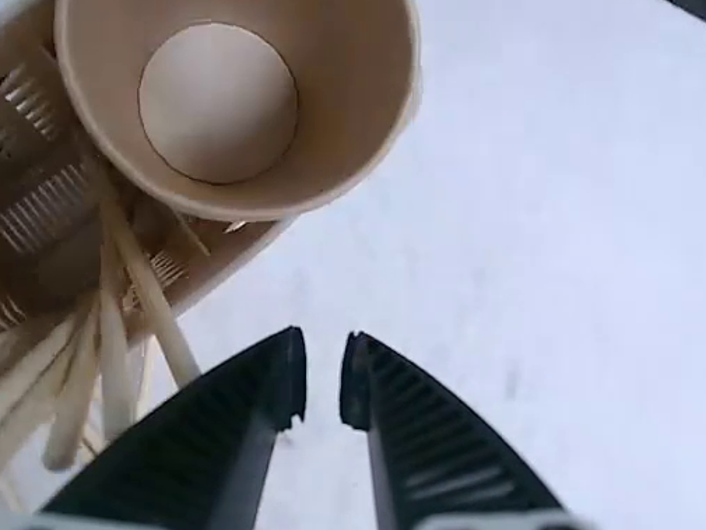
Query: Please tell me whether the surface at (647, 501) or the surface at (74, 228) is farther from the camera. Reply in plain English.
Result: Looks like the surface at (647, 501).
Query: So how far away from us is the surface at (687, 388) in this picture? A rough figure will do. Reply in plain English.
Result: Its depth is about 33 centimetres.
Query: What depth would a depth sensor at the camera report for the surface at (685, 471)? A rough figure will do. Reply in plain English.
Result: It's roughly 32 centimetres from the lens.
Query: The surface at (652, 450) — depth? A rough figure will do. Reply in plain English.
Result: About 32 centimetres from the camera.
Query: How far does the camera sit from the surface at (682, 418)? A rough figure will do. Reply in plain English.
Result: The camera is 32 centimetres from the surface at (682, 418).
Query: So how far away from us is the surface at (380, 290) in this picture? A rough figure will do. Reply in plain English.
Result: 31 centimetres.
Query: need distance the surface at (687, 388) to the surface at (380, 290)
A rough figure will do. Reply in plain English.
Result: That's roughly 16 centimetres.
